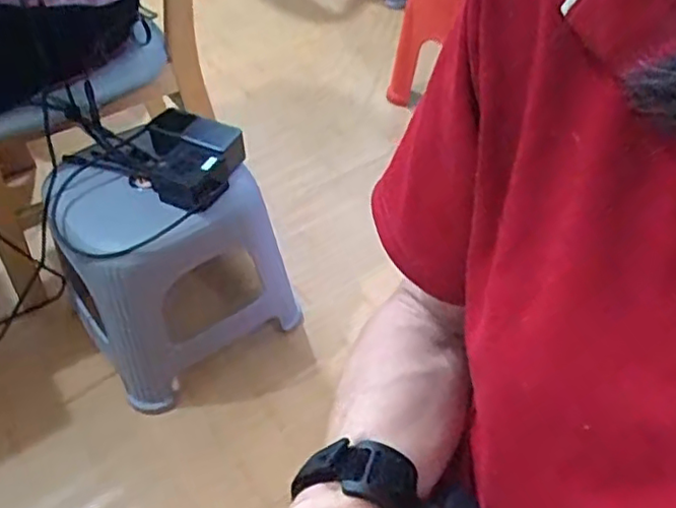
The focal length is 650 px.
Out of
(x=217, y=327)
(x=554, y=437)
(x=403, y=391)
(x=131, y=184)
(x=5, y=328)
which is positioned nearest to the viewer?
(x=554, y=437)

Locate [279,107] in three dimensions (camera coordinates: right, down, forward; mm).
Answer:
(-140, -351, 1545)

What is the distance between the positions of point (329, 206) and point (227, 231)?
408 mm

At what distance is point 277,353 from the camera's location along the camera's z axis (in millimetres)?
1081

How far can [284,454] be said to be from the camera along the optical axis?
38.30 inches

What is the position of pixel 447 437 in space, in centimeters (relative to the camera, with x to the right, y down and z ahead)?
(5.9, 9.9, 34.9)

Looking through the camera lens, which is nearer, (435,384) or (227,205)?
(435,384)

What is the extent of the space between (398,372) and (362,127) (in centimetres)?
147.8

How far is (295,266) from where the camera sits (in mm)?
1176

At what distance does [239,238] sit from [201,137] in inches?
5.87

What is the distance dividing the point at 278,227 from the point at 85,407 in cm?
45.8

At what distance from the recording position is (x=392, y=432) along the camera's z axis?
328 millimetres

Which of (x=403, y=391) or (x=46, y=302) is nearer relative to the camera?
(x=403, y=391)

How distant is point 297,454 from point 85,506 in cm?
30.4

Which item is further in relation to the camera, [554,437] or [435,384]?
[435,384]

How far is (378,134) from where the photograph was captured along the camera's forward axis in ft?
5.975

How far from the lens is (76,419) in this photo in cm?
98.8

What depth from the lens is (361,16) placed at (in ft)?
5.946

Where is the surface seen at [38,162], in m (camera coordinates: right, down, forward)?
(-0.660, -0.202, 1.421)

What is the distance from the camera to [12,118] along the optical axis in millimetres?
854

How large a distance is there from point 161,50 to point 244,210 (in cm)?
32.3

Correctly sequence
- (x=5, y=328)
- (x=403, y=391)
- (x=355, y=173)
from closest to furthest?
(x=403, y=391) → (x=5, y=328) → (x=355, y=173)

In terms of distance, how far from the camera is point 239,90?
4.575 ft
